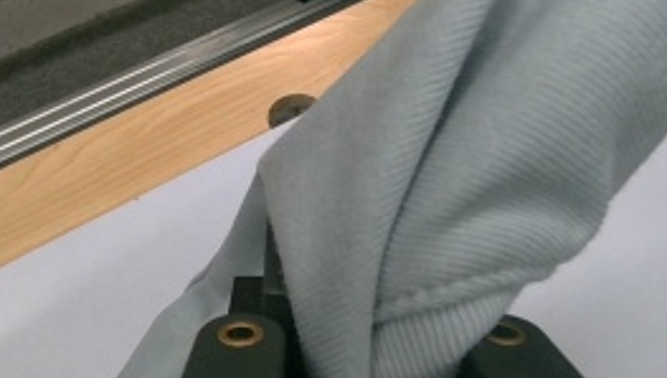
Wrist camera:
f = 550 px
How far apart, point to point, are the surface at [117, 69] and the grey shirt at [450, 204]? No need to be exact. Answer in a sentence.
From the surface at [117, 69] to the grey shirt at [450, 204] it is 1329 mm.
